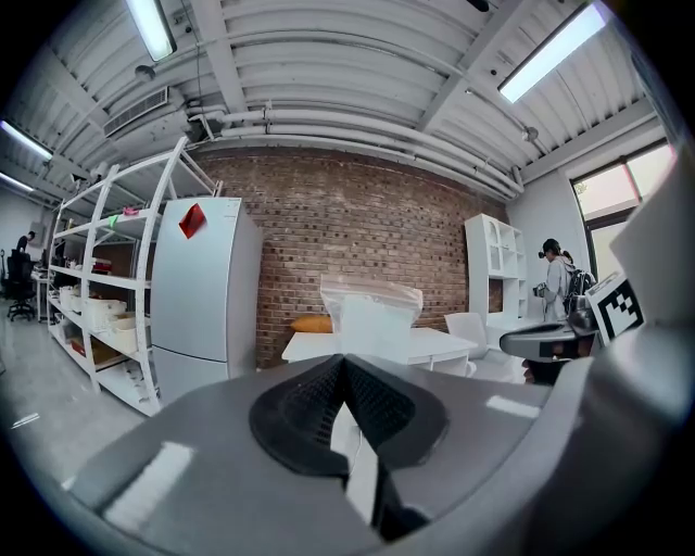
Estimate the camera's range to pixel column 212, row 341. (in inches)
25.2

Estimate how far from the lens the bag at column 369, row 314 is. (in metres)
0.126

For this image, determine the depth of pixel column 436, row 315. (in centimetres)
153.8

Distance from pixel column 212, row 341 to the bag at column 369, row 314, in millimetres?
889

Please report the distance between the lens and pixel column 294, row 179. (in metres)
1.404

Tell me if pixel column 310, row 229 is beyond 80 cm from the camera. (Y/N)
Y

